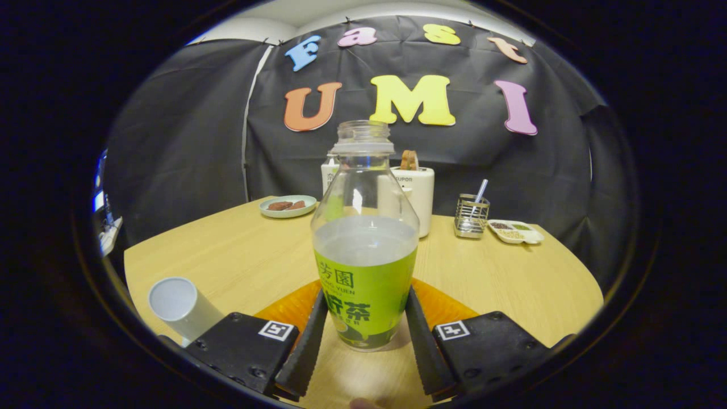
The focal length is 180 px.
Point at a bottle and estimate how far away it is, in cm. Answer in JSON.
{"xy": [364, 223], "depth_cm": 9.1}
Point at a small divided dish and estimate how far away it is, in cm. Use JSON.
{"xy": [515, 232], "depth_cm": 34.3}
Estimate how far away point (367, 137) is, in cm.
9.5
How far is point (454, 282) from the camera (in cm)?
22.9
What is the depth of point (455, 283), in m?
0.227
